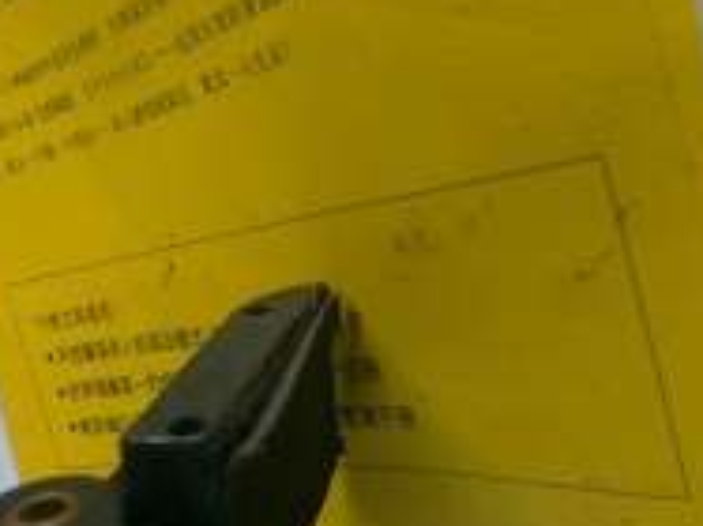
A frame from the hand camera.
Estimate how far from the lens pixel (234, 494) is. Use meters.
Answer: About 0.071 m from the camera.
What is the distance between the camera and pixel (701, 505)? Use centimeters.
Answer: Depth: 7.2 cm.
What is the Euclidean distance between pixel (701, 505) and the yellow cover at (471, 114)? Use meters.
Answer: About 0.045 m, straight-line.
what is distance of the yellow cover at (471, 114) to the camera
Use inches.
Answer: Its depth is about 3.3 in.
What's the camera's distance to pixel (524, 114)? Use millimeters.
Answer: The camera is 78 mm from pixel (524, 114).
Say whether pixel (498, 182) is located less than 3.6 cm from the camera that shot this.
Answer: no
